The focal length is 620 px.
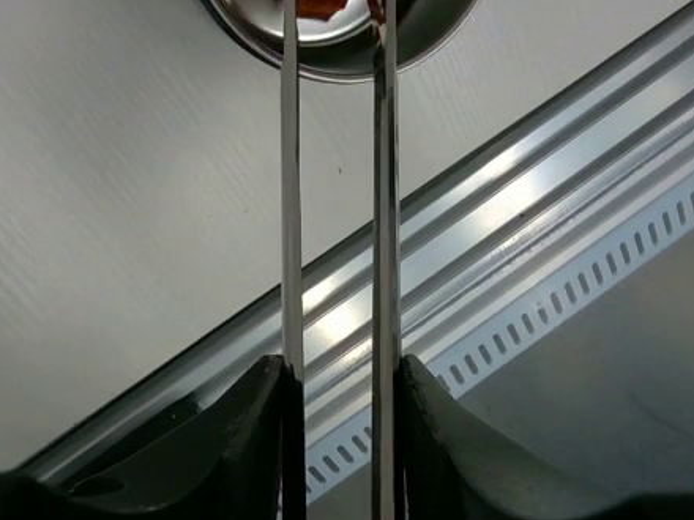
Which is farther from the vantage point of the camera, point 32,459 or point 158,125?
point 32,459

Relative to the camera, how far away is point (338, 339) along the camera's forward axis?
0.348 metres

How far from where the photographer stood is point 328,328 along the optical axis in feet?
1.126

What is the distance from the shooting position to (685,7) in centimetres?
34.3

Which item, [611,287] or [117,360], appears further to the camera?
[611,287]

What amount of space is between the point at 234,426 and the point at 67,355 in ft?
0.789

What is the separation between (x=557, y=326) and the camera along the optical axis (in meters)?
0.399

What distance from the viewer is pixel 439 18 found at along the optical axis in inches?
9.86

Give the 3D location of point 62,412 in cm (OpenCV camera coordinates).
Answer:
(-14.8, 7.9, 31.3)

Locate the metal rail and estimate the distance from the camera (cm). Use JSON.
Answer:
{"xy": [579, 178], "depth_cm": 36.1}

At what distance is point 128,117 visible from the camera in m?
0.272

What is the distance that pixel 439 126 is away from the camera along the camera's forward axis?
32.2 cm

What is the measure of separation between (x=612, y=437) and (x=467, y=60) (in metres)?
0.306

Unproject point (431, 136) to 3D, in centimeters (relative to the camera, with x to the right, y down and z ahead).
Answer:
(4.3, -6.4, 32.2)

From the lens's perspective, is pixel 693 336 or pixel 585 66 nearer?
pixel 585 66

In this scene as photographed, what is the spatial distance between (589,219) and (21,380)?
1.078ft

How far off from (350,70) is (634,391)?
33.2 centimetres

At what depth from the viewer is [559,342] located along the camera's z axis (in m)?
0.404
